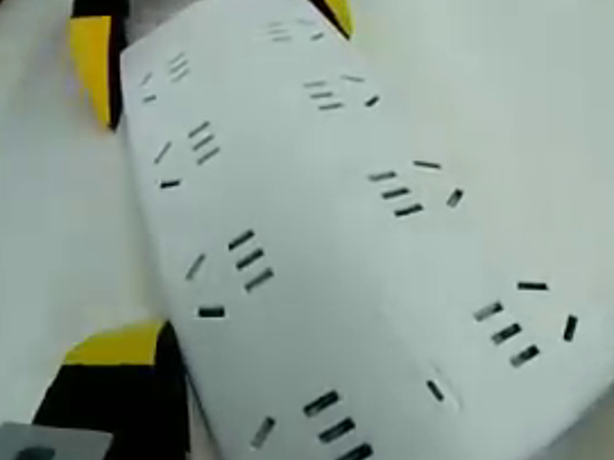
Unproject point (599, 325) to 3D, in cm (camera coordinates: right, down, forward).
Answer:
(6.5, 2.5, 9.5)

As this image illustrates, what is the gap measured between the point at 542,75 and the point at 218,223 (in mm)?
145

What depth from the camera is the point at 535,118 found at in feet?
0.54

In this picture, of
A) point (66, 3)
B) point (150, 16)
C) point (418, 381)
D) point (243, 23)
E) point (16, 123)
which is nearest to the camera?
point (418, 381)

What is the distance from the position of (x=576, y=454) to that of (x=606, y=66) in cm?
16.6

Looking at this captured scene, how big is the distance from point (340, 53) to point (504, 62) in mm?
76

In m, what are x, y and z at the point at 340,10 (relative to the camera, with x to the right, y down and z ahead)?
(0.013, -0.096, 0.194)

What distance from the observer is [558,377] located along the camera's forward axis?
88 mm

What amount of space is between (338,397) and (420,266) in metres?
0.04

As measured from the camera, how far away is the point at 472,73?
184 mm

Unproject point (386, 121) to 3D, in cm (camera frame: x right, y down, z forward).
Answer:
(2.4, -3.4, 14.4)

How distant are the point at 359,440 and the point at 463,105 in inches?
5.30

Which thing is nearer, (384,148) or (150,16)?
(384,148)

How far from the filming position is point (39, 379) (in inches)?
5.41

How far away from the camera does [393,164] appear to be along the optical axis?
131 mm

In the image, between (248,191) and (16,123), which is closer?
(248,191)

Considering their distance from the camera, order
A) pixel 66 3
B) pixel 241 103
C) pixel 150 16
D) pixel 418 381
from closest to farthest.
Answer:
pixel 418 381
pixel 241 103
pixel 150 16
pixel 66 3

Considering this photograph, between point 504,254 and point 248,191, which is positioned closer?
point 504,254

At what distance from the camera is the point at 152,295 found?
0.493ft

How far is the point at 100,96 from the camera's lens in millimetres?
186

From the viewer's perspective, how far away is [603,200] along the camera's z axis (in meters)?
0.14

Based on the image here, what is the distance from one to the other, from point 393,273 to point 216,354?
46 mm

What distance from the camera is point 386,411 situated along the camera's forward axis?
0.298 feet
